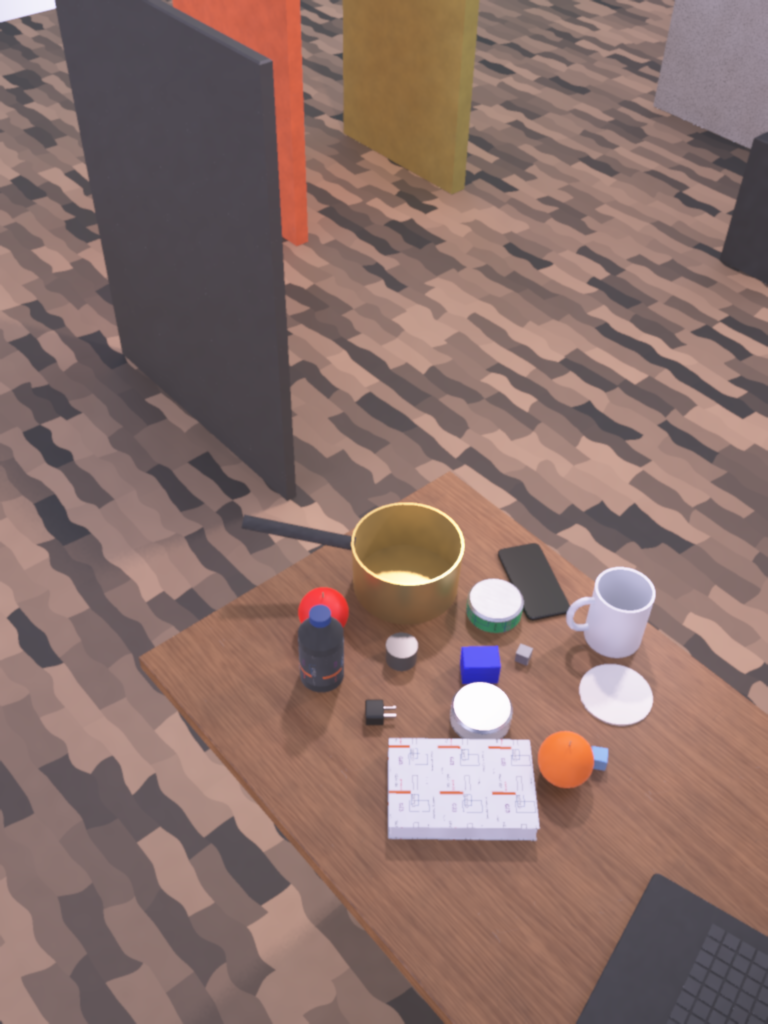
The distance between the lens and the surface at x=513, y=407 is 3.07 m.
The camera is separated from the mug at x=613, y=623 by 1.51 m.
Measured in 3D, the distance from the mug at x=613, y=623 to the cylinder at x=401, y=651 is 0.31 m.
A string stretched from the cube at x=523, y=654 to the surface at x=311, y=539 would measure 0.36 m.
